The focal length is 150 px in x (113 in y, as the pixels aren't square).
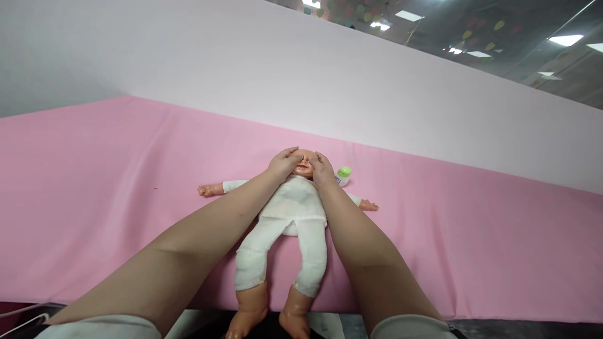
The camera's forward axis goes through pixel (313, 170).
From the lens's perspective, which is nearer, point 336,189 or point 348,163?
point 336,189

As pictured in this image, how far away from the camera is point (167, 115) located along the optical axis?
24.50 inches

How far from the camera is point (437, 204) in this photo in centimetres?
56.5

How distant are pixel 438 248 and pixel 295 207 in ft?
1.41

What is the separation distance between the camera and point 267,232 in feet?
0.91

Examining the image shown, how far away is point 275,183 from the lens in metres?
0.37

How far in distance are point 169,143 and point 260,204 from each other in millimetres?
457

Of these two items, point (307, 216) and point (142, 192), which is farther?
point (142, 192)

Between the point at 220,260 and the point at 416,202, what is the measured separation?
0.61m

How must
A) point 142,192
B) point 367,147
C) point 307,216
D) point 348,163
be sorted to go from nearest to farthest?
point 307,216 < point 142,192 < point 348,163 < point 367,147

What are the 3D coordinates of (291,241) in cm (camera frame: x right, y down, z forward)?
(-4.8, 20.9, 32.5)

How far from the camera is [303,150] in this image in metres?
0.45

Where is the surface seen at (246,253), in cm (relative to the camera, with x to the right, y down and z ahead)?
(-11.1, 18.2, 24.5)

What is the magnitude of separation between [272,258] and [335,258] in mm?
133

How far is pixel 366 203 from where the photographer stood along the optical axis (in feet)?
1.48

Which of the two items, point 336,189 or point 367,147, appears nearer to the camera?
point 336,189

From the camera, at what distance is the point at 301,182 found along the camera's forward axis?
0.40 meters

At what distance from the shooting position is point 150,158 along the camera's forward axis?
433mm

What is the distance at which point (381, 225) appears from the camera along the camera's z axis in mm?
425

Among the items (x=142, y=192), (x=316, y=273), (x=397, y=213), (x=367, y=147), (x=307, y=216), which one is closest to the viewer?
(x=316, y=273)

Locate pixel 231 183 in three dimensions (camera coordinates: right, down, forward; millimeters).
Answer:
(-210, 44, 377)

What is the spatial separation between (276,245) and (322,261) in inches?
4.45

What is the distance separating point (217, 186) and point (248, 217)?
152 mm
